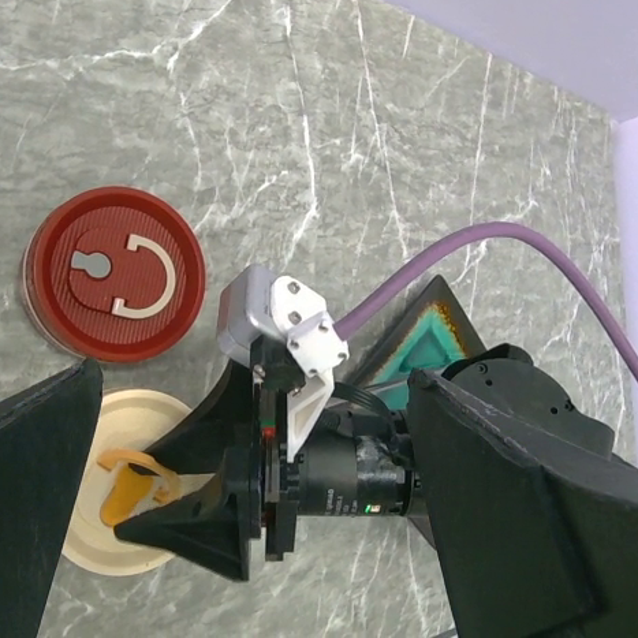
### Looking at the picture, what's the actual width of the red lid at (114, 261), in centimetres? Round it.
12 cm

